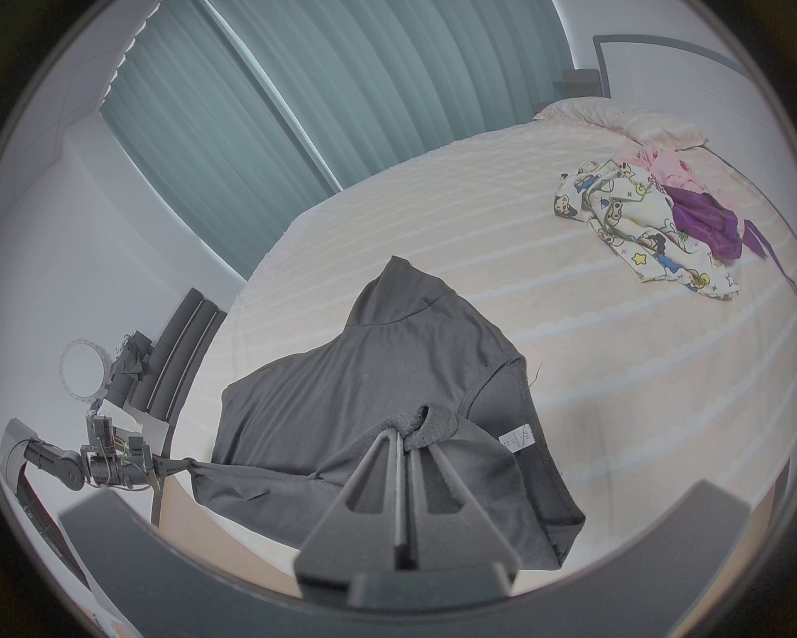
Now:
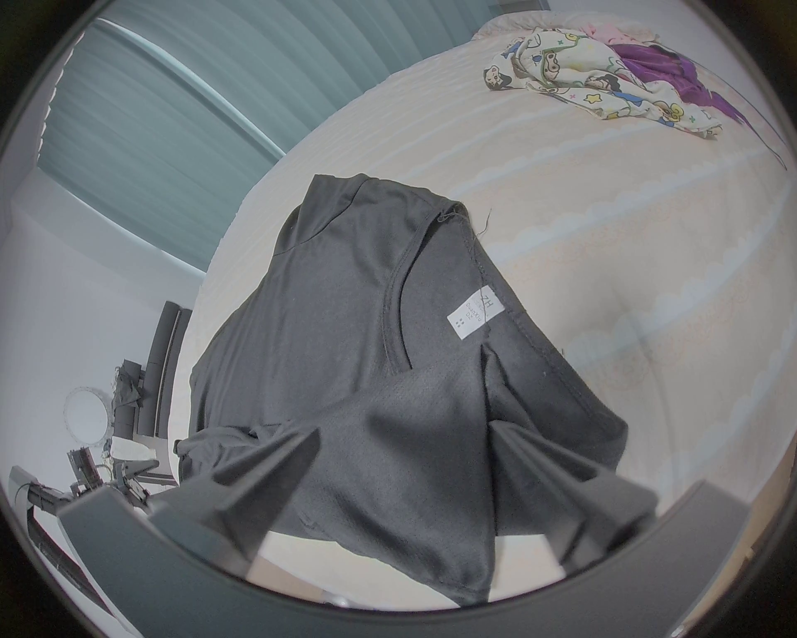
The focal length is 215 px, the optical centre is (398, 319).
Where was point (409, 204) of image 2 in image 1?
[484, 338]
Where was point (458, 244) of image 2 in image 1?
[514, 385]
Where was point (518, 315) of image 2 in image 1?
[542, 447]
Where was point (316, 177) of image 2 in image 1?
[394, 260]
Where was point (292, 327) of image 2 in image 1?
[367, 403]
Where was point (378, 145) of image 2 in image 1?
[451, 243]
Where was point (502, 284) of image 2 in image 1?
[537, 425]
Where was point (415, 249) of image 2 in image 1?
[484, 381]
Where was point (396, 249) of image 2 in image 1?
[468, 373]
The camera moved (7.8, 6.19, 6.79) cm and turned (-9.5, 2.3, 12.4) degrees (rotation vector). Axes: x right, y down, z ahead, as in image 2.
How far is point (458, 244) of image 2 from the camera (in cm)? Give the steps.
Same point in image 1: (514, 385)
Lens distortion: too large to triangulate
Depth: about 14.6 cm
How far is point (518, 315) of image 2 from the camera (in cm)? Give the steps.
Same point in image 1: (542, 447)
Lens distortion: too large to triangulate
Depth: about 11.0 cm
